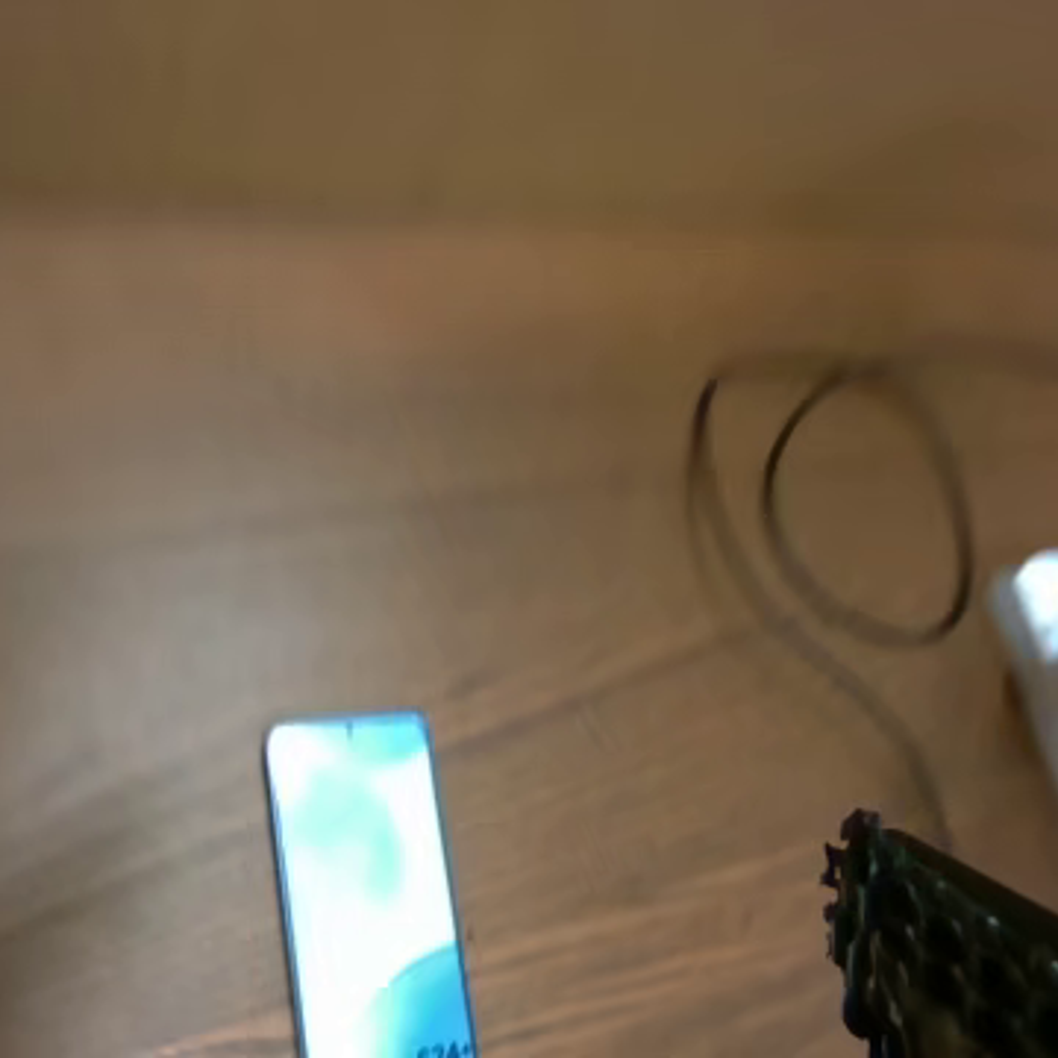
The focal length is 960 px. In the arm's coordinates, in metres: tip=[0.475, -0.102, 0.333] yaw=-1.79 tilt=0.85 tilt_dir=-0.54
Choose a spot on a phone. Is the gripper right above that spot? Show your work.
Phone: pixel (371, 936)
Where the gripper would land: (110, 862)
Offset right in the image ≈ 0.111 m
Offset up in the image ≈ -0.028 m
Image right, in the arm's axes = (cos(yaw), sin(yaw)) = (cos(-1.79), sin(-1.79)) = (-0.217, -0.976)
Image up, in the arm's axes = (-sin(yaw), cos(yaw)) = (0.976, -0.217)
Move = offset right × image right + offset up × image up = 0.111 × (-0.217, -0.976) + (-0.028) × (0.976, -0.217) = (-0.051, -0.102) m
Goal = tip + move = (0.475, -0.102) + (-0.051, -0.102) = (0.424, -0.204) m
Length of the move = √((-0.051)² + (-0.102)²) = 0.114 m
Lined up (within 0.02 m)? 0.114 ≥ 0.02, so no
